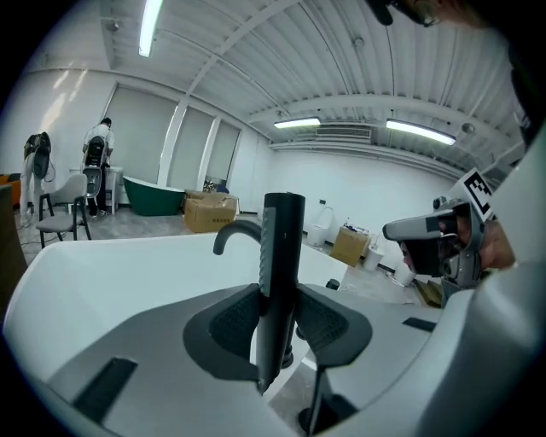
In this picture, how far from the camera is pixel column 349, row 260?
I'd say 2413 mm.

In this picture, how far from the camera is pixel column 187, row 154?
I'd say 2733 mm.

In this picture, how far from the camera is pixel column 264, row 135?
I'd say 4035 mm.

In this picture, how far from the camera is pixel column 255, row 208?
I'd say 4842 mm.

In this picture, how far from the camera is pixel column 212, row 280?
I'd say 757 mm.

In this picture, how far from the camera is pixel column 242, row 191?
I'd say 4213 mm.

